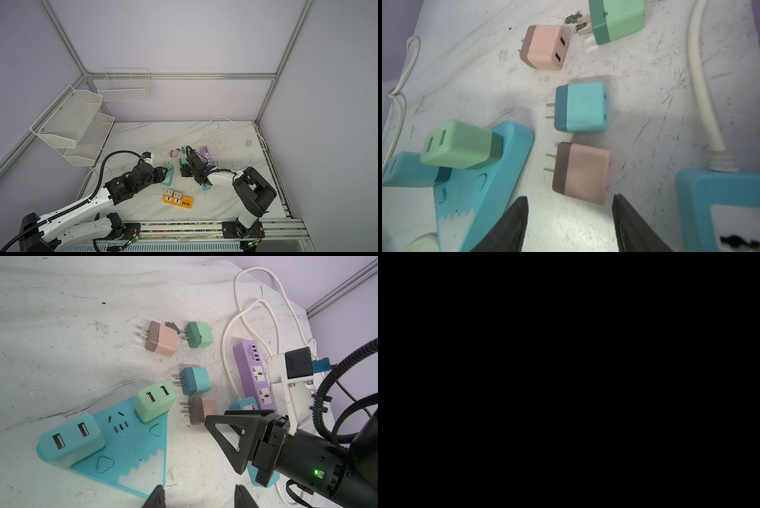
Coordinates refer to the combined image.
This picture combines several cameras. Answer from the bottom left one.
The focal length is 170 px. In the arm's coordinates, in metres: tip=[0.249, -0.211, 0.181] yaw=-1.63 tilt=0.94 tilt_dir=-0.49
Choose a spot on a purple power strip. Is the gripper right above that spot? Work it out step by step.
Purple power strip: pixel (253, 375)
Where the gripper would land: (150, 482)
Error right in the picture ≈ 0.206 m
Error up in the picture ≈ 0.190 m
Picture right, in the arm's axes = (cos(yaw), sin(yaw)) = (cos(-1.63), sin(-1.63)) = (-0.059, -0.998)
Picture up, in the arm's axes = (-sin(yaw), cos(yaw)) = (0.998, -0.059)
Move = error right · picture right + error up · picture up = 0.206 · (-0.059, -0.998) + 0.190 · (0.998, -0.059) = (0.177, -0.217) m
Target = tip + move = (0.249, -0.211) + (0.177, -0.217) = (0.426, -0.428) m
Length of the move = √(0.177² + (-0.217)²) = 0.280 m
Lined up (within 0.02 m)? 0.280 ≥ 0.02, so no
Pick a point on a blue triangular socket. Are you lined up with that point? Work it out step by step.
Blue triangular socket: pixel (128, 450)
Where the gripper would land: (150, 482)
Error right in the picture ≈ -0.026 m
Error up in the picture ≈ 0.033 m
Picture right, in the arm's axes = (cos(yaw), sin(yaw)) = (cos(-1.63), sin(-1.63)) = (-0.059, -0.998)
Picture up, in the arm's axes = (-sin(yaw), cos(yaw)) = (0.998, -0.059)
Move = error right · picture right + error up · picture up = -0.026 · (-0.059, -0.998) + 0.033 · (0.998, -0.059) = (0.034, 0.024) m
Target = tip + move = (0.249, -0.211) + (0.034, 0.024) = (0.283, -0.187) m
Length of the move = √(0.034² + 0.024²) = 0.042 m
Lined up (within 0.02 m)? 0.042 ≥ 0.02, so no
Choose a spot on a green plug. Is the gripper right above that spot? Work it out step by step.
Green plug: pixel (154, 401)
Where the gripper would land: (150, 482)
Error right in the picture ≈ -0.012 m (measured in the arm's xy plane; from this camera angle, the point appears right of the landing spot)
Error up in the picture ≈ 0.078 m
Picture right, in the arm's axes = (cos(yaw), sin(yaw)) = (cos(-1.63), sin(-1.63)) = (-0.059, -0.998)
Picture up, in the arm's axes = (-sin(yaw), cos(yaw)) = (0.998, -0.059)
Move = error right · picture right + error up · picture up = -0.012 · (-0.059, -0.998) + 0.078 · (0.998, -0.059) = (0.079, 0.007) m
Target = tip + move = (0.249, -0.211) + (0.079, 0.007) = (0.328, -0.204) m
Length of the move = √(0.079² + 0.007²) = 0.079 m
Lined up (within 0.02 m)? 0.079 ≥ 0.02, so no
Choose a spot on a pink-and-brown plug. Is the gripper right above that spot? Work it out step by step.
Pink-and-brown plug: pixel (202, 409)
Where the gripper would land: (150, 482)
Error right in the picture ≈ 0.081 m
Error up in the picture ≈ 0.098 m
Picture right, in the arm's axes = (cos(yaw), sin(yaw)) = (cos(-1.63), sin(-1.63)) = (-0.059, -0.998)
Picture up, in the arm's axes = (-sin(yaw), cos(yaw)) = (0.998, -0.059)
Move = error right · picture right + error up · picture up = 0.081 · (-0.059, -0.998) + 0.098 · (0.998, -0.059) = (0.093, -0.087) m
Target = tip + move = (0.249, -0.211) + (0.093, -0.087) = (0.342, -0.298) m
Length of the move = √(0.093² + (-0.087)²) = 0.127 m
Lined up (within 0.02 m)? 0.127 ≥ 0.02, so no
